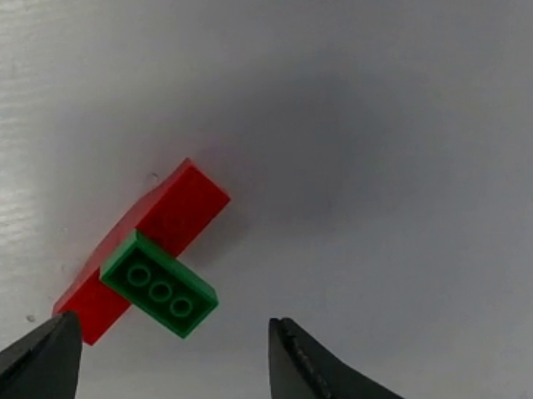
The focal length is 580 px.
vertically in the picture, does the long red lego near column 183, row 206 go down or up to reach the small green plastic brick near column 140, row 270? down
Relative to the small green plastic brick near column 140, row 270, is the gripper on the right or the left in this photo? right
